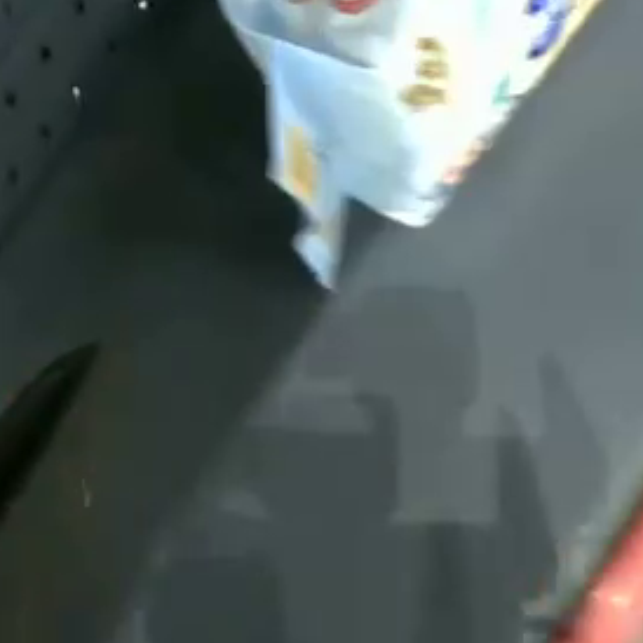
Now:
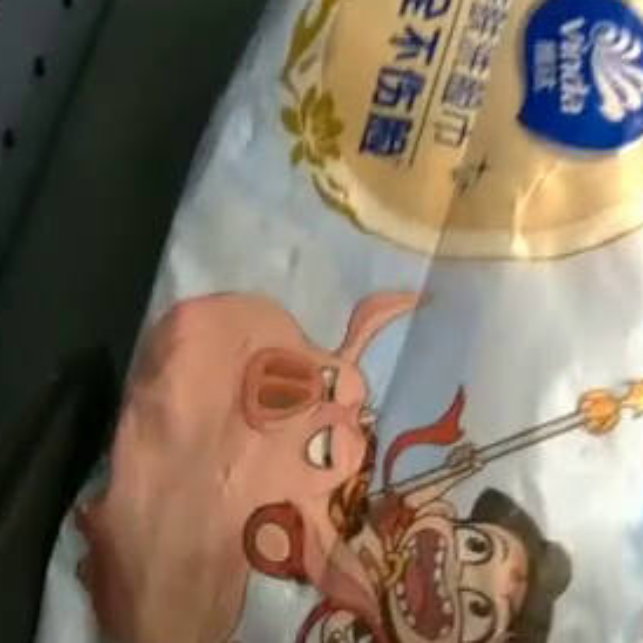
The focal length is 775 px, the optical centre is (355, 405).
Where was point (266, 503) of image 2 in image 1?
out of view
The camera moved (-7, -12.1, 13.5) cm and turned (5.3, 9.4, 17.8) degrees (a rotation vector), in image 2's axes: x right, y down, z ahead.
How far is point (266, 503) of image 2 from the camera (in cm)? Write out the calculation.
Match in image 1: out of view, so can't triangulate
Depth ≈ 9.3 cm
